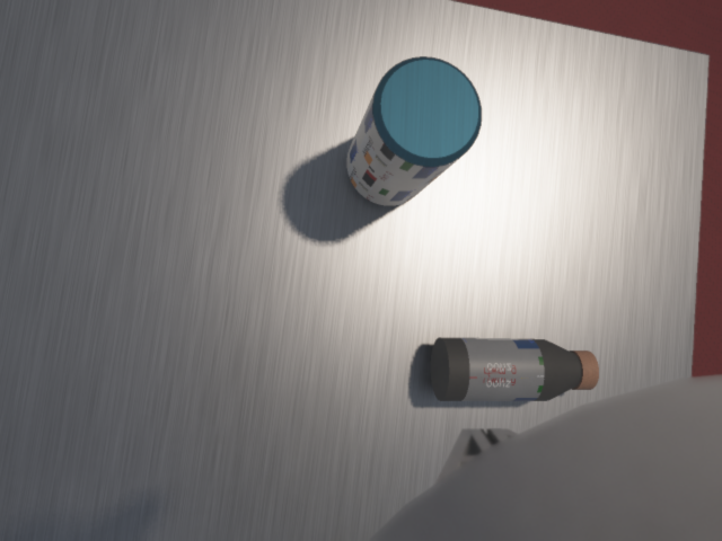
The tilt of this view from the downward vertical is 10 deg.
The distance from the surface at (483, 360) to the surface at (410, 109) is 182 millimetres.
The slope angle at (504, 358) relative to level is 24 deg.
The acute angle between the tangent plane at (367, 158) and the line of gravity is 0 deg.
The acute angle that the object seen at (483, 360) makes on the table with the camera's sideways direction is 1 deg.
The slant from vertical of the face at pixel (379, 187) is 0 deg.
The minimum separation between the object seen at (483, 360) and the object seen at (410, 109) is 106 millimetres.
